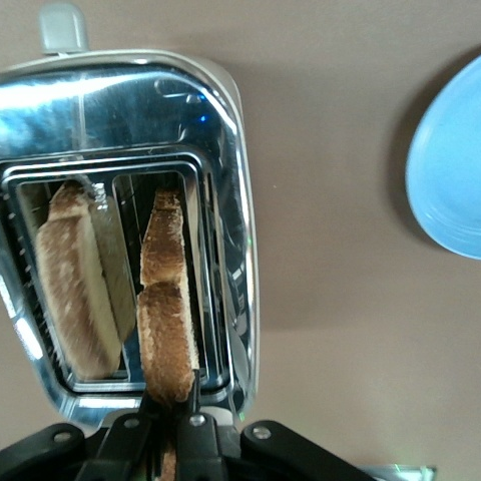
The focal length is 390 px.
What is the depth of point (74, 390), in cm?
26.7
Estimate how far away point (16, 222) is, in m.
0.213
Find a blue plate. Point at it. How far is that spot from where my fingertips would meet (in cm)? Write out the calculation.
Where the fingertips would meet: pixel (175, 391), depth ≈ 16.4 cm
Blue plate: pixel (462, 155), depth ≈ 34.5 cm
Forward = object depth - fingertip depth = 34.5 - 16.4 = 18.1 cm
Right of the fingertips ≈ 24.6 cm
Down from the fingertips ≈ -14.2 cm
Total distance = sqrt(forward^2 + right^2 + down^2) = sqrt(18.1^2 + 24.6^2 + (-14.2)^2) = 33.7 cm
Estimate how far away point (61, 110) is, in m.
0.182
